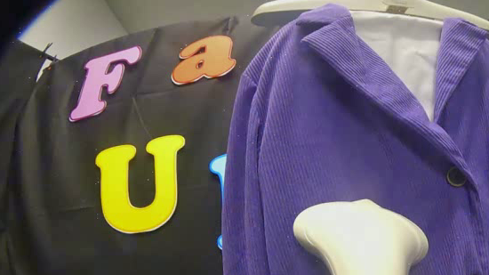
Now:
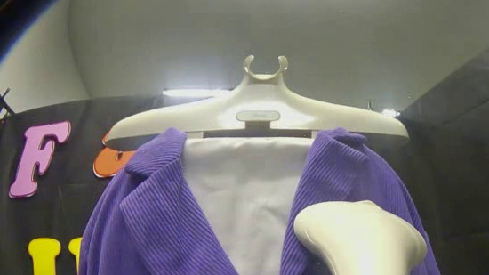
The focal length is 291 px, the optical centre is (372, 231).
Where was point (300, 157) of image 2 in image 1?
[437, 30]
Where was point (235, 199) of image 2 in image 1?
[392, 47]
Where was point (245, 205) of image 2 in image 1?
[401, 51]
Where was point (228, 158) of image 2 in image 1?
[382, 23]
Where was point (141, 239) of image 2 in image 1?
[334, 55]
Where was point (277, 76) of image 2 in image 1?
out of view
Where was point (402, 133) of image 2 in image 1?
out of view
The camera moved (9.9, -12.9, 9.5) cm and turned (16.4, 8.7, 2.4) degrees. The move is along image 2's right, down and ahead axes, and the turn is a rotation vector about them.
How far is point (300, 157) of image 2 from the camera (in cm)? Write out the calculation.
In image 1: (437, 30)
Lens distortion: too large to triangulate
Estimated depth ≈ 29.0 cm
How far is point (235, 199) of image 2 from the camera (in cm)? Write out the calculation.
In image 1: (392, 47)
Lens distortion: too large to triangulate
Estimated depth ≈ 25.4 cm
